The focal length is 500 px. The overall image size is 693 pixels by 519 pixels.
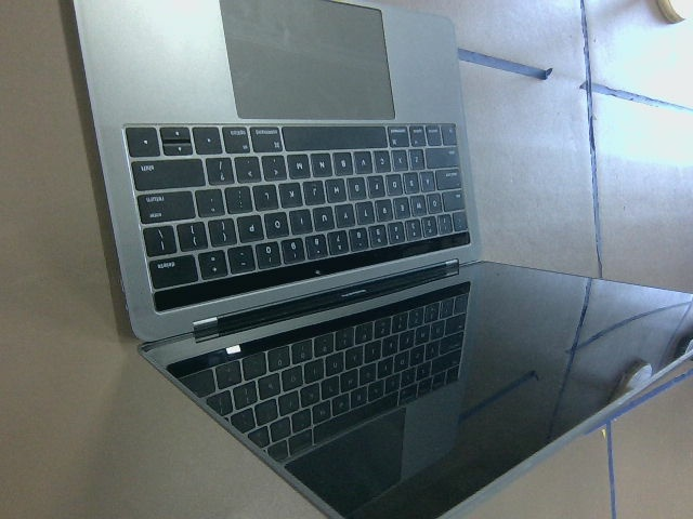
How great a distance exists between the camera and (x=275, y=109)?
33.5 centimetres

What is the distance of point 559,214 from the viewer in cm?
55.4

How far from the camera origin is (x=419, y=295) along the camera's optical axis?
1.192 ft

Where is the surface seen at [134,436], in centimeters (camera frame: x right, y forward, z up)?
(-12.0, 28.6, -9.9)

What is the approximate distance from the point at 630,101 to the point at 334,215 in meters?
0.52

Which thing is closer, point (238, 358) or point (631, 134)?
point (238, 358)

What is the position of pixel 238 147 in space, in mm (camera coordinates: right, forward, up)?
(-68, 318, 73)

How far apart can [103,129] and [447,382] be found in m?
0.22

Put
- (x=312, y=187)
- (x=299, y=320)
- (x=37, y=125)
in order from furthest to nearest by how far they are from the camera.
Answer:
(x=312, y=187)
(x=299, y=320)
(x=37, y=125)

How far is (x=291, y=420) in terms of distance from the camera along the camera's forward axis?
20.6 centimetres

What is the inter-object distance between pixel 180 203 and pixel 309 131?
0.11 meters

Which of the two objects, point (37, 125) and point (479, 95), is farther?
point (479, 95)

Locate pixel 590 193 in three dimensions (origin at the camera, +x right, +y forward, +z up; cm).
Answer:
(28.9, 59.7, 8.3)

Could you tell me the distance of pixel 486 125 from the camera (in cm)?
48.2

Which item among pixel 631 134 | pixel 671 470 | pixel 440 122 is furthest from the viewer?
pixel 671 470

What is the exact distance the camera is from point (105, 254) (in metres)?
0.28

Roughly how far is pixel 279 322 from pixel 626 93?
0.59 m

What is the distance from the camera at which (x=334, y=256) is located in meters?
0.36

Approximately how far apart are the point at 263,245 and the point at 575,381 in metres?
0.20

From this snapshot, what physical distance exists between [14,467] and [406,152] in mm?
326

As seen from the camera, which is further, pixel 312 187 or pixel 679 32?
pixel 679 32

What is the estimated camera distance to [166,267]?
0.950 feet

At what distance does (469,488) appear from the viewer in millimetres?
156
